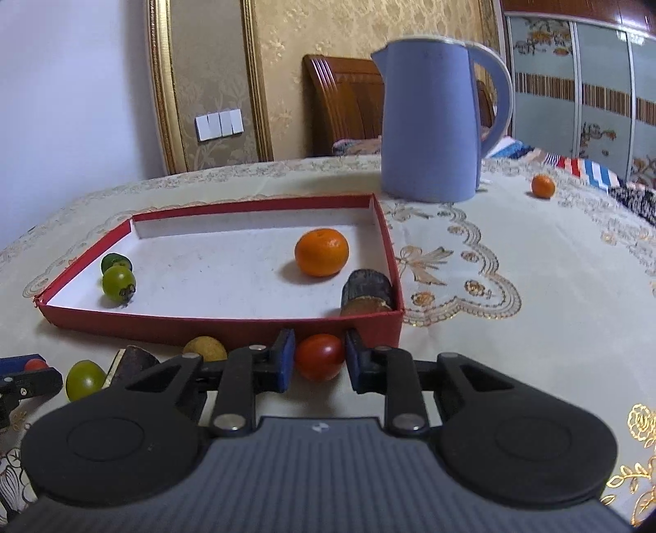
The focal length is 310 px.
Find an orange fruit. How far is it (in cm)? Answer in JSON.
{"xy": [322, 250], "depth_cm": 23.7}
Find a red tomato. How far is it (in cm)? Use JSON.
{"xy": [320, 354], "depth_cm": 13.2}
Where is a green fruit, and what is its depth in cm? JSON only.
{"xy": [119, 283], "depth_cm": 23.1}
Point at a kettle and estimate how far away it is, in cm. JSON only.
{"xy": [431, 149], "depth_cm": 36.3}
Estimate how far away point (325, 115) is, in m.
1.16
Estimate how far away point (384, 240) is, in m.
0.25
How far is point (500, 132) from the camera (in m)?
0.36
